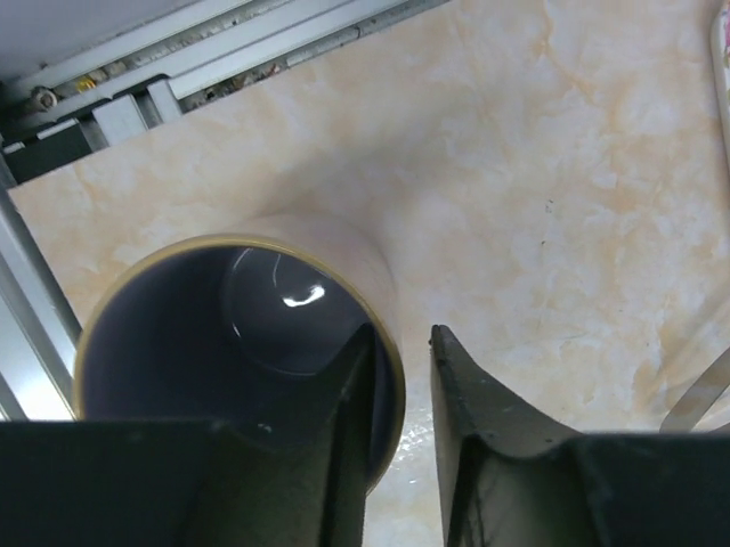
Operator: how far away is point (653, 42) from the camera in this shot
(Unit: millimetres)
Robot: Somewhere near 215 millimetres.
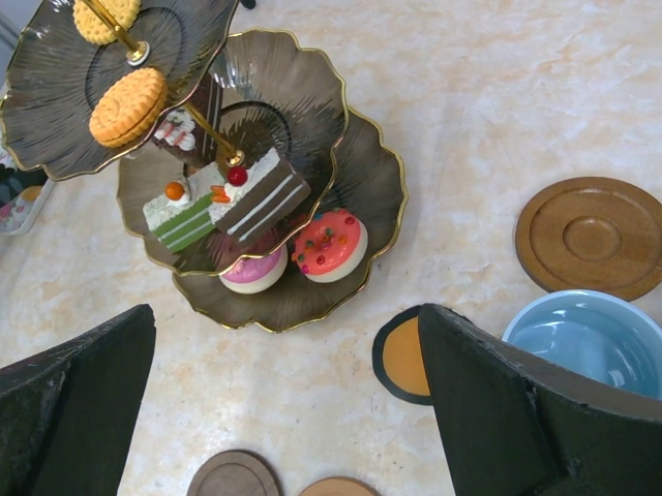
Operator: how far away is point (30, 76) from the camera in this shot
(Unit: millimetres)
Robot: Somewhere near 266 millimetres.
